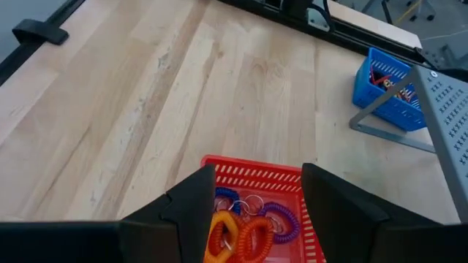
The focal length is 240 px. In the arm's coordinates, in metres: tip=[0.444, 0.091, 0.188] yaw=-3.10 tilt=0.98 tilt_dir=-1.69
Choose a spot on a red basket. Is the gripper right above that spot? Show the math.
Red basket: pixel (268, 180)
Where the gripper would land: (205, 243)
Offset right in the picture ≈ 0.068 m
Offset up in the picture ≈ 0.067 m
Picture right, in the arm's axes = (cos(yaw), sin(yaw)) = (cos(-3.10), sin(-3.10)) = (-0.999, -0.042)
Picture up, in the arm's axes = (-sin(yaw), cos(yaw)) = (0.042, -0.999)
Move = offset right × picture right + offset up × picture up = 0.068 × (-0.999, -0.042) + 0.067 × (0.042, -0.999) = (-0.065, -0.070) m
Goal = tip + move = (0.444, 0.091) + (-0.065, -0.070) = (0.379, 0.021) m
Distance to move = √((-0.065)² + (-0.070)²) = 0.096 m
Lined up (within 0.02 m)? 0.096 ≥ 0.02, so no
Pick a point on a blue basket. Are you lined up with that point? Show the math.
Blue basket: pixel (398, 112)
Where the gripper would land: (205, 243)
Offset right in the picture ≈ 0.315 m
Offset up in the picture ≈ 0.213 m
Picture right, in the arm's axes = (cos(yaw), sin(yaw)) = (cos(-3.10), sin(-3.10)) = (-0.999, -0.042)
Picture up, in the arm's axes = (-sin(yaw), cos(yaw)) = (0.042, -0.999)
Move = offset right × picture right + offset up × picture up = 0.315 × (-0.999, -0.042) + 0.213 × (0.042, -0.999) = (-0.306, -0.226) m
Goal = tip + move = (0.444, 0.091) + (-0.306, -0.226) = (0.138, -0.135) m
Distance to move = √((-0.306)² + (-0.226)²) = 0.380 m
Lined up (within 0.02 m)? 0.380 ≥ 0.02, so no
